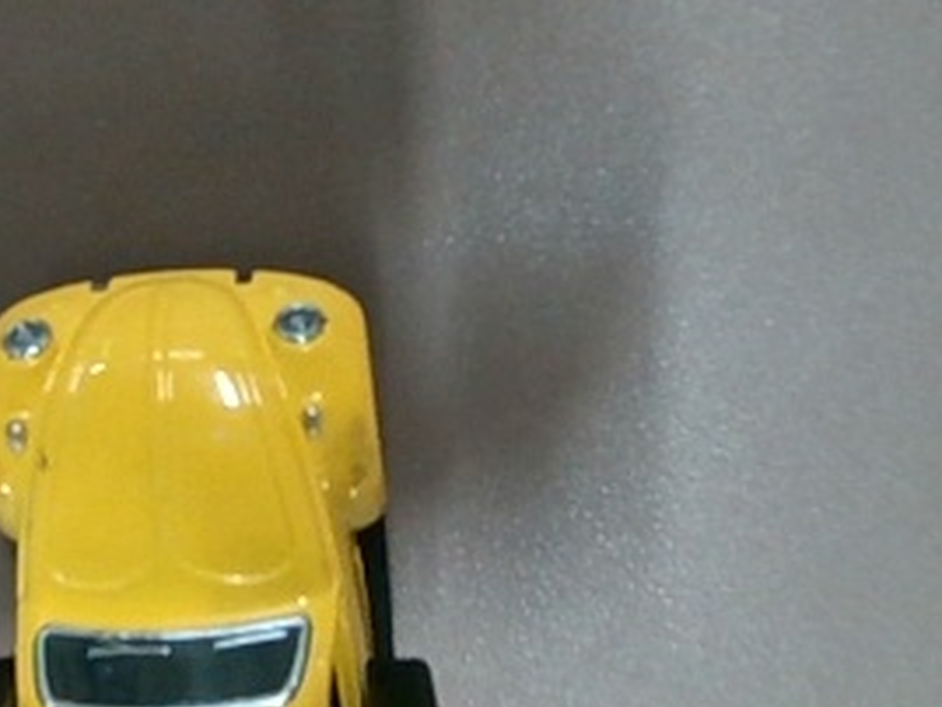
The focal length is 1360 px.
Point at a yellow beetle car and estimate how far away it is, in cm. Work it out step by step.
Pixel: (180, 642)
Edge pixels: (19, 666), (365, 666)
Size in pixels = 365 - 19 = 346 px
Real size: about 3.7 cm
Distance = focal length * real size / size in pixels = 1360 * 3.7 / 346 = 14.5 cm
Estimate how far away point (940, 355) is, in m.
0.156
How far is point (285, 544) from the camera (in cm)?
13.9
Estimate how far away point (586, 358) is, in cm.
15.8
